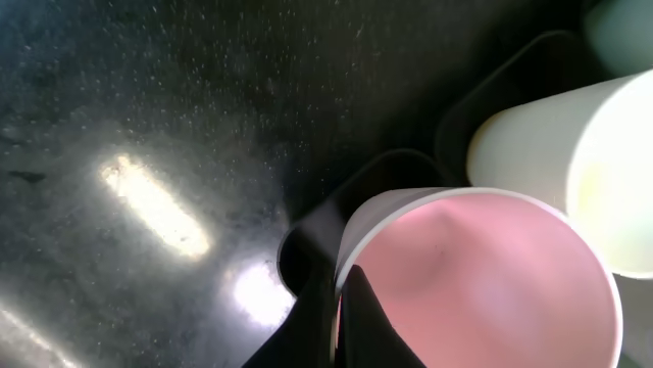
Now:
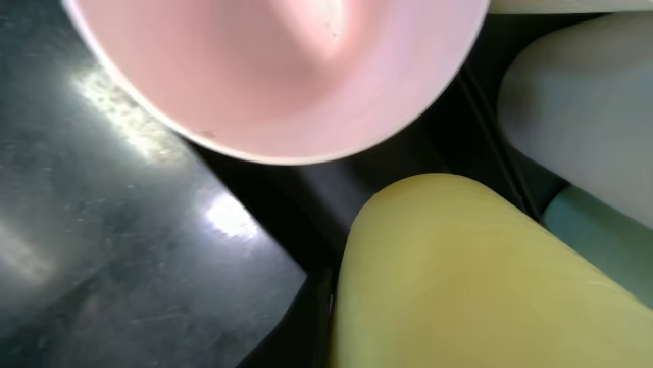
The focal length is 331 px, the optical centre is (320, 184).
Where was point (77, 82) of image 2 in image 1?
[227, 285]
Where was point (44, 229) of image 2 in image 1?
out of view
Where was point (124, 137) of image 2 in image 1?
[257, 318]
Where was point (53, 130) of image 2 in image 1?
[208, 319]
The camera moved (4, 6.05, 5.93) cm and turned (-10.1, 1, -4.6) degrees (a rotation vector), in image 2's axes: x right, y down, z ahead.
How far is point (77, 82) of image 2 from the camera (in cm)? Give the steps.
Match in image 1: (227, 285)
Lens distortion: small
With the camera's turn undone = (227, 285) rotated by (10.1, -1, 4.6) degrees = (219, 217)
Shift in x = 219 - 77 = 142 px
Pixels from centre = 219 - 320 = -101 px
Depth = (focal length × move right - pixels from centre × move ahead) / shift = (331 × 4 - (-101) × 5.93) / 142 = (1324 - (-598.93)) / 142 = 1922.93 / 142 = 13.5 cm
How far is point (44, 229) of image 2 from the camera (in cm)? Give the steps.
Match in image 1: out of view, so can't triangulate
Depth ≈ 15.0 cm
